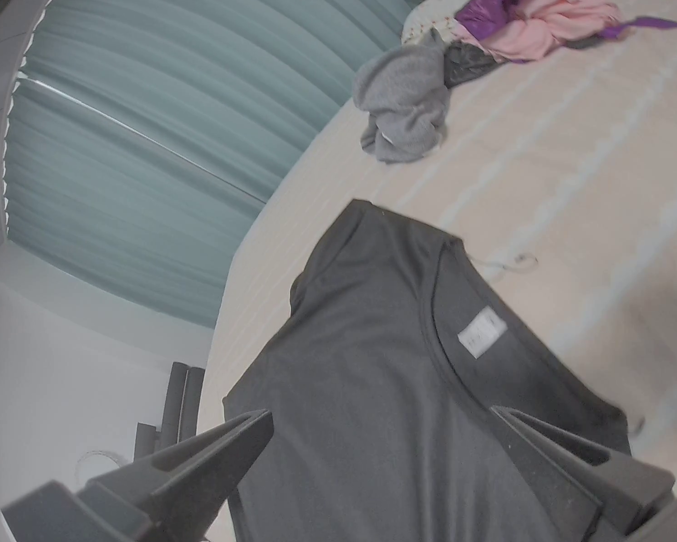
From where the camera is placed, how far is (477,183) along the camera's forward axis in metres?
0.202

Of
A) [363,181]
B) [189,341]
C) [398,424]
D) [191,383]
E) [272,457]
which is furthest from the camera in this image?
[189,341]

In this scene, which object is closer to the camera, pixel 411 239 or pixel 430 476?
pixel 430 476

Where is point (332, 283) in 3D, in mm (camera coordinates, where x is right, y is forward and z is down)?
(-8, 315, 16)

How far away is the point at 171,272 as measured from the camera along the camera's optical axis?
1.884 meters

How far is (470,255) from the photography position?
17.8 centimetres

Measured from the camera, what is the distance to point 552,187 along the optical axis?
0.450ft

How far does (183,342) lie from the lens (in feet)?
7.044

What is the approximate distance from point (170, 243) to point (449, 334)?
2.117 m

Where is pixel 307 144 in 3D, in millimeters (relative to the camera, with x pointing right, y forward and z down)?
(-207, 1400, -787)

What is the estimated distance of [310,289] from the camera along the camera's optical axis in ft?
1.141

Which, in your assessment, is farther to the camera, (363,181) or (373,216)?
(363,181)

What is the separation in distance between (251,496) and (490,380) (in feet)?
1.372

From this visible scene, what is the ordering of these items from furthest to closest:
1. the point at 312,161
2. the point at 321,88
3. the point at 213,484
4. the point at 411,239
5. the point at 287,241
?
1. the point at 321,88
2. the point at 312,161
3. the point at 287,241
4. the point at 411,239
5. the point at 213,484

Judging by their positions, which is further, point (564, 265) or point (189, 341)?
point (189, 341)

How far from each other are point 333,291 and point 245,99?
1.442 metres

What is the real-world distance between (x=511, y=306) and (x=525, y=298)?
0.45 inches

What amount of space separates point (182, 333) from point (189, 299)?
393 mm

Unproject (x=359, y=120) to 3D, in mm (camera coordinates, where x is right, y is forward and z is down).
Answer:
(49, 633, -442)

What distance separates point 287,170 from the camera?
4.910 ft

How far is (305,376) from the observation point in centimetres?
28.7

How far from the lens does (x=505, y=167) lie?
18.3 cm

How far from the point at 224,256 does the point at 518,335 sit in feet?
6.721
